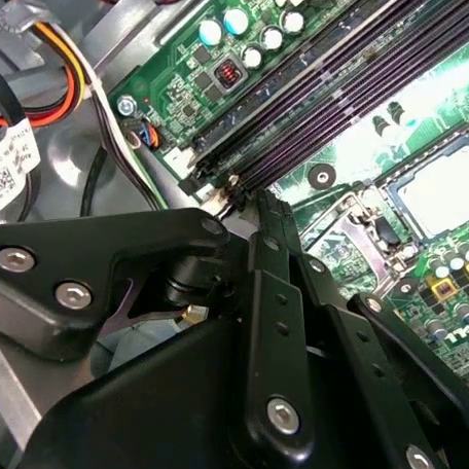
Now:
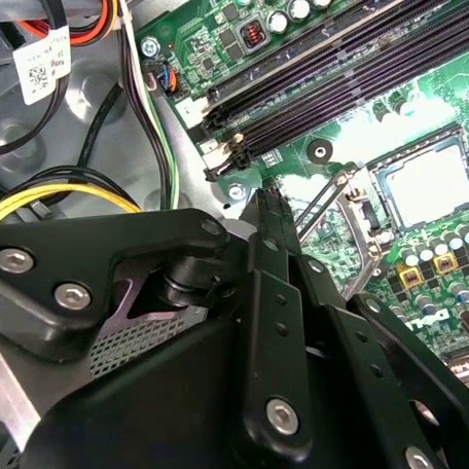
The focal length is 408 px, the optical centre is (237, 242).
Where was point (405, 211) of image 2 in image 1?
[425, 222]
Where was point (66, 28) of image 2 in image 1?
[25, 120]
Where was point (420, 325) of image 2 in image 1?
[463, 334]
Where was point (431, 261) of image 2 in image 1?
[463, 269]
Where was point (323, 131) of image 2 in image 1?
[322, 155]
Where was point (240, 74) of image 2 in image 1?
[223, 115]
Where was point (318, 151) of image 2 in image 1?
[320, 177]
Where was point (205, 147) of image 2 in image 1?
[202, 194]
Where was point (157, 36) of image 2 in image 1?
[132, 93]
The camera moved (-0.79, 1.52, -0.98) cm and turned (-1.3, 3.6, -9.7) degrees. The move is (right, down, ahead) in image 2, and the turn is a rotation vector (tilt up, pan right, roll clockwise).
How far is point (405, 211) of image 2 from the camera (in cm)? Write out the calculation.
In image 1: (425, 222)
Lens distortion: small
Corrected for the turn = (425, 222) rotated by (1.3, -3.6, 9.7) degrees = (396, 242)
Disparity in y = 242 − 211 = 31 px
Pixels from centre = 242 − 242 = 0 px
Depth = (focal length × move down − pixels from centre × move ahead) ÷ disparity = (408 × 1.52 − 0 × (-0.98)) ÷ 31 = (620.16 − 0) ÷ 31 = 620.16 ÷ 31 = 20.0 cm
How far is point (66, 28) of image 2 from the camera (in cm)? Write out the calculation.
In image 1: (25, 120)
Lens distortion: small
Corrected for the turn = (25, 120) rotated by (1.3, -3.6, 9.7) degrees = (15, 68)
Disparity in x = 15 − 66 = -51 px
Pixels from centre = 15 − 237 = -222 px
Depth = (focal length × move right − pixels from centre × move ahead) ÷ disparity = (408 × (-0.79) − (-222) × (-0.98)) ÷ (-51) = (-322.32 − 217.56) ÷ (-51) = -539.88 ÷ (-51) = 10.6 cm
